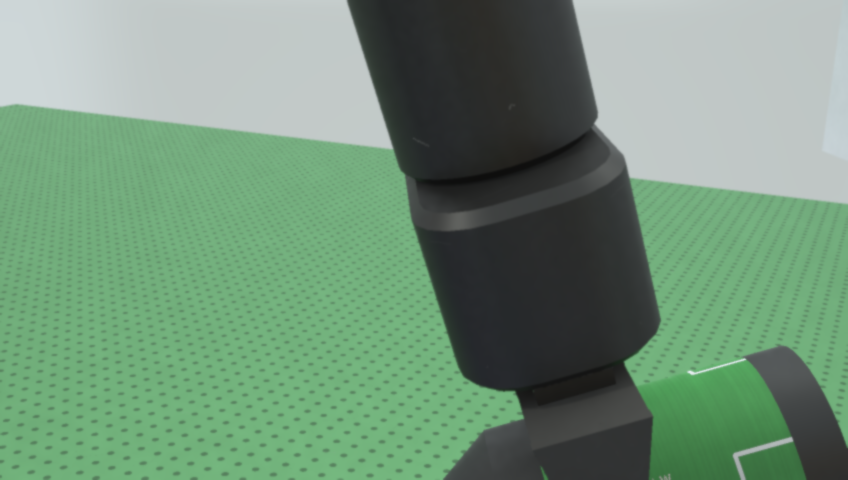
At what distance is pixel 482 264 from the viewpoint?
0.810 ft

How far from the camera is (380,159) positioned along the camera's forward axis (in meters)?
4.840

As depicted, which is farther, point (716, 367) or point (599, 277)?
point (716, 367)

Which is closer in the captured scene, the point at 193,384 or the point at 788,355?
the point at 788,355

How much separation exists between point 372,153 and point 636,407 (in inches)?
187.14

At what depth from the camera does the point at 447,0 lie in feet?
0.795

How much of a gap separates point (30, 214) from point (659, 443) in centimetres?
387.1

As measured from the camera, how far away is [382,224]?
3.753 m

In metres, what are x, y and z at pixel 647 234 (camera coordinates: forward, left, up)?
(3.678, -0.853, 0.021)

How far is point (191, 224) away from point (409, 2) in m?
3.584

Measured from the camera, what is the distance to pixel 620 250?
25.1 cm

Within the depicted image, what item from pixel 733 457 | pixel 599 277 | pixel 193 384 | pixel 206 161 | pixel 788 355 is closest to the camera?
pixel 599 277

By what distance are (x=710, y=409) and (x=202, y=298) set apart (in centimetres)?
276.9

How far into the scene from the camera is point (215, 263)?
328.2cm

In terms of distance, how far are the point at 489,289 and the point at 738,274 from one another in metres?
3.181

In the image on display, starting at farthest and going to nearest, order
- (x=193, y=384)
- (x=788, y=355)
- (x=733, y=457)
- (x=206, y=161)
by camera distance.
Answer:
(x=206, y=161), (x=193, y=384), (x=788, y=355), (x=733, y=457)

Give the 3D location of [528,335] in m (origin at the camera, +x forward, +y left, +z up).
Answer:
(0.254, -0.028, -0.025)

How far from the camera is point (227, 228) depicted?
12.048ft

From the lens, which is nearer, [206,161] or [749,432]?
[749,432]

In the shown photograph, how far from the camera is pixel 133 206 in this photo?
394.7cm

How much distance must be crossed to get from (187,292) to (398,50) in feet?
9.397

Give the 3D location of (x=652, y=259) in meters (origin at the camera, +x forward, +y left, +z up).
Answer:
(3.392, -0.804, -0.069)

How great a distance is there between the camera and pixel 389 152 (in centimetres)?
499.9
